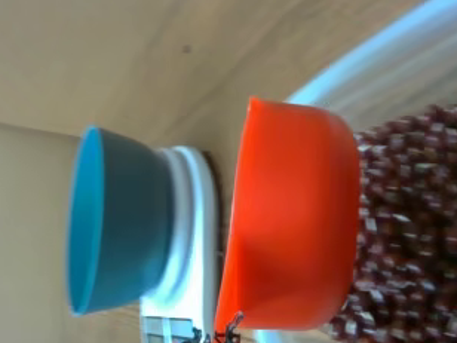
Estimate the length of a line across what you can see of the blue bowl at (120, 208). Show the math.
True size ≈ 13.9 cm
Opposite edges: (116, 307), (124, 138)
Size in the image = sqrt((124 - 116)^2 + (307 - 138)^2) = 169 px
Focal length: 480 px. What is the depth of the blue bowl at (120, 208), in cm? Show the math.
Distance = focal length * true size / size in the image = 480 * 13.9 / 169 = 39.5 cm
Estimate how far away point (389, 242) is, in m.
0.179
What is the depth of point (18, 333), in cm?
110.7
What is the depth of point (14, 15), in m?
0.654
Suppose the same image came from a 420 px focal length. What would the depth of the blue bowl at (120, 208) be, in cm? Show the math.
Distance = focal length * true size / size in the image = 420 * 13.9 / 169 = 34.5 cm
